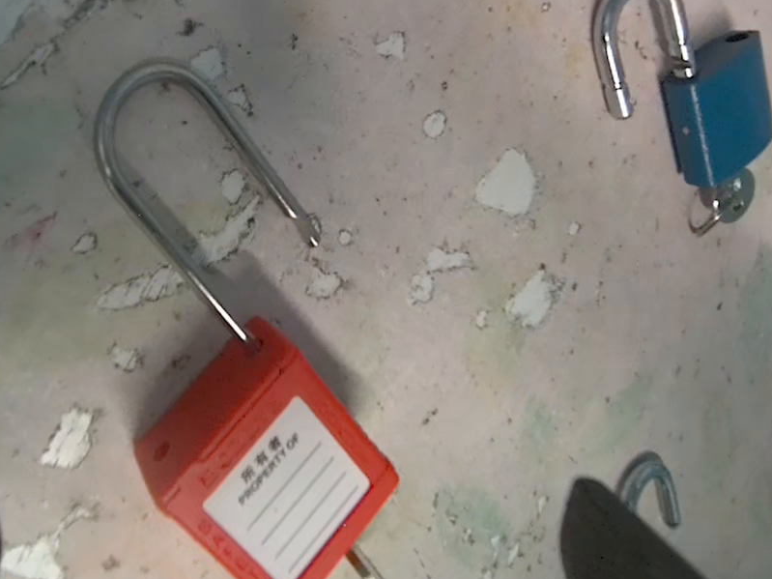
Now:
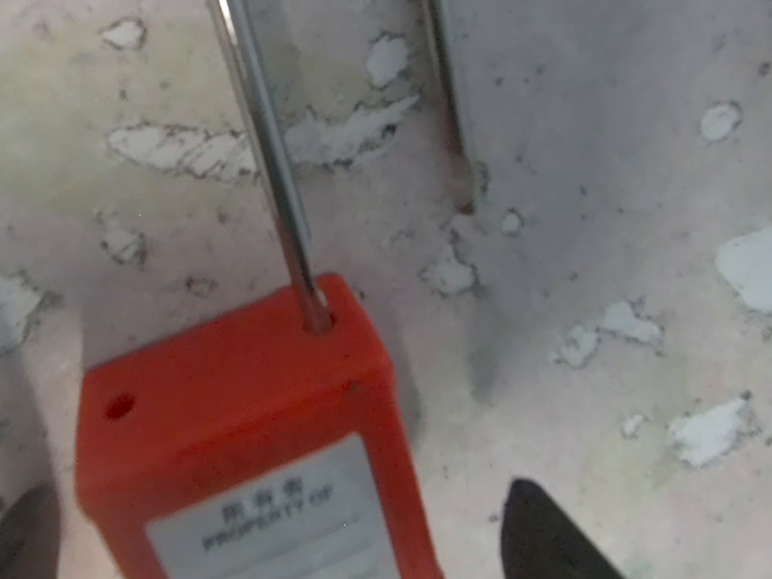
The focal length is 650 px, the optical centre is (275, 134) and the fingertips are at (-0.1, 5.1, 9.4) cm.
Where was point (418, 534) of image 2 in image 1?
[359, 438]
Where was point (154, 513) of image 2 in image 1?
[204, 496]
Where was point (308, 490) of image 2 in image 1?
[284, 441]
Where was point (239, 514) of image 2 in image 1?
[252, 474]
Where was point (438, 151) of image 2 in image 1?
[283, 219]
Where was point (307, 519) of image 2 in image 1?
[291, 459]
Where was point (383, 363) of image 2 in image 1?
[296, 350]
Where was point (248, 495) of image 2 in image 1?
[252, 460]
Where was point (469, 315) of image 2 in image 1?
[347, 302]
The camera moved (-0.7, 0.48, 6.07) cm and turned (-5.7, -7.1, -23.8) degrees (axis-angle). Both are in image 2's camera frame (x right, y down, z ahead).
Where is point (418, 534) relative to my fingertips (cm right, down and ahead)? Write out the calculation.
In image 1: (359, 438)
Lens distortion: small
Without the rotation = (359, 438) rotated by (5.7, 7.1, 23.8) degrees = (321, 391)
Parallax in y = 391 − 534 = -143 px
Pixels from centre = 391 − 134 = 257 px
Depth = (focal length × move down − pixels from centre × move ahead) / parallax = (650 × 0.48 − 257 × 6.07) / (-143) = (312 − 1559.99) / (-143) = -1247.99 / (-143) = 8.7 cm
Right of the camera ≈ 1.9 cm
Down from the camera ≈ 5.0 cm
From the fingertips = (right, down, depth) − fingertips = (1.9, 5.0, 8.7) − (-0.1, 5.1, 9.4) = (2.0, -0.1, -0.7) cm
Would closing now pinch that exact spot? maybe
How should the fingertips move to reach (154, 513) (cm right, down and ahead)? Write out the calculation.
In image 1: (204, 496)
Lens distortion: small
Without the rotation = (204, 496) rotated by (5.7, 7.1, 23.8) degrees = (166, 373)
Parallax in y = 373 − 513 = -140 px
Pixels from centre = 373 − 134 = 239 px
Depth = (focal length × move down − pixels from centre × move ahead) / parallax = (650 × 0.48 − 239 × 6.07) / (-140) = (312 − 1450.73) / (-140) = -1138.73 / (-140) = 8.1 cm
Right of the camera ≈ -1.5 cm
Down from the camera ≈ 4.4 cm
From the fingertips = (right, down, depth) − fingertips = (-1.5, 4.4, 8.1) − (-0.1, 5.1, 9.4) = (-1.4, -0.7, -1.3) cm
Would closing now pinch that exact spot? maybe
